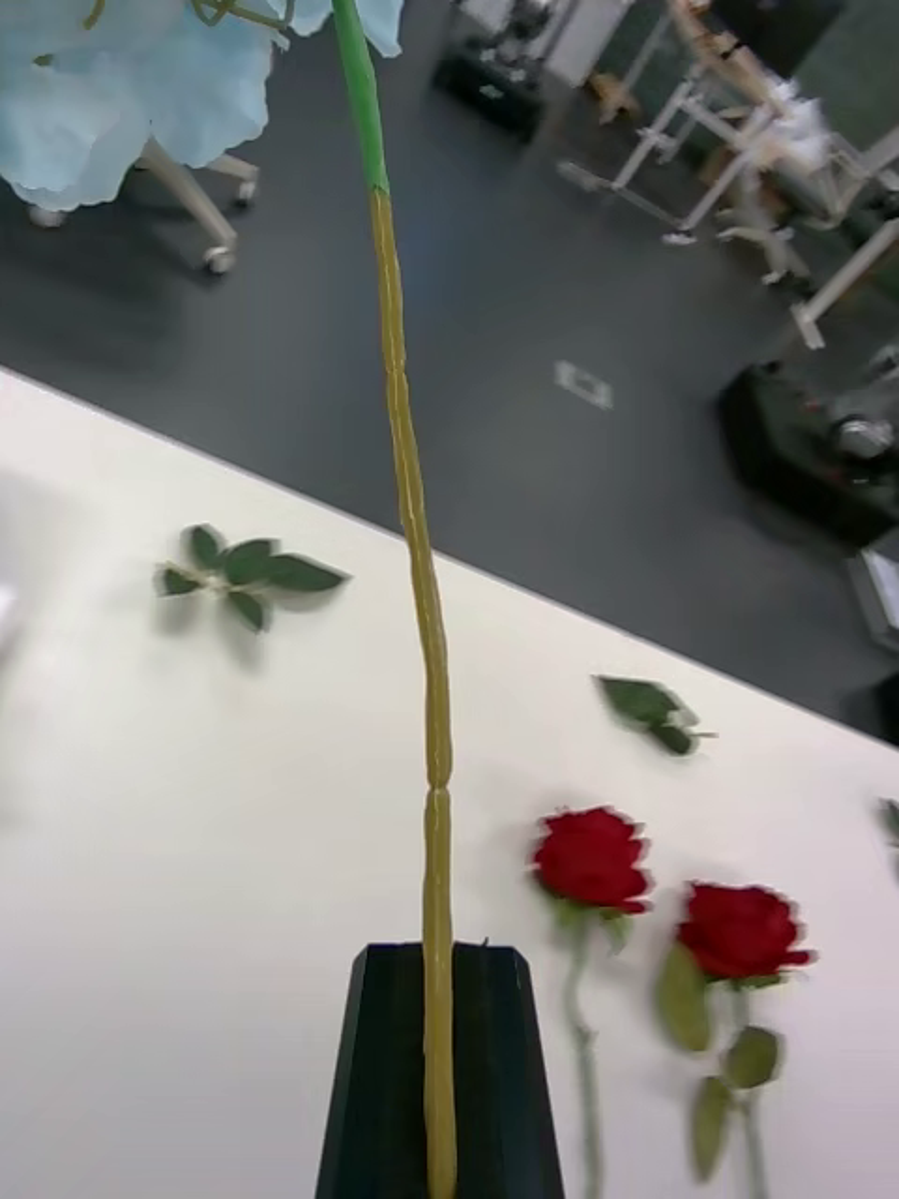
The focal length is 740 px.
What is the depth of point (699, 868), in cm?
60.3
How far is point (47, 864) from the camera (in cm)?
38.8
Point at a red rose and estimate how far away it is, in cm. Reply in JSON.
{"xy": [598, 855], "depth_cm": 49.0}
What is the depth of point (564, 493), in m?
2.191
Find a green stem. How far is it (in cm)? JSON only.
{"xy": [748, 1110], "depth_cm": 50.0}
